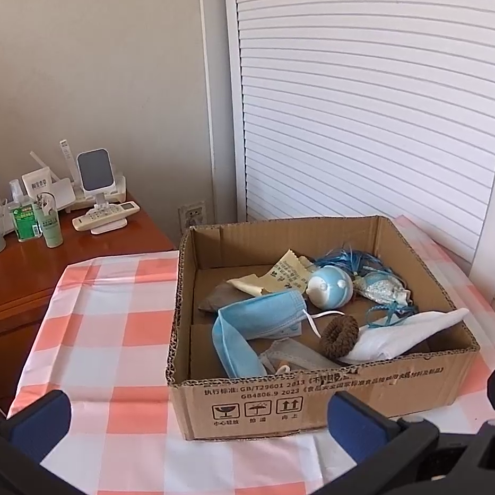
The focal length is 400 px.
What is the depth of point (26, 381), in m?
0.389
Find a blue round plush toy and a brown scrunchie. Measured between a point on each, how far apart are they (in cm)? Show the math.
Blue round plush toy: at (331, 286), depth ~ 38.3 cm
Brown scrunchie: at (339, 334), depth ~ 35.1 cm
Offset across the image ~ 4.6 cm
Depth offset = 38.3 - 35.1 = 3.2 cm
Distance = sqrt(offset across the image**2 + depth offset**2) = sqrt(4.6**2 + 3.2**2) = 5.6 cm
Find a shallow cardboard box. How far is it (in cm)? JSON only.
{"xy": [257, 401], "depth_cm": 28.3}
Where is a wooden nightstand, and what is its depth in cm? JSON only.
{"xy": [2, 284], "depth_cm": 64.6}
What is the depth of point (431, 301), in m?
0.343
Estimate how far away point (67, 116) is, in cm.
84.3
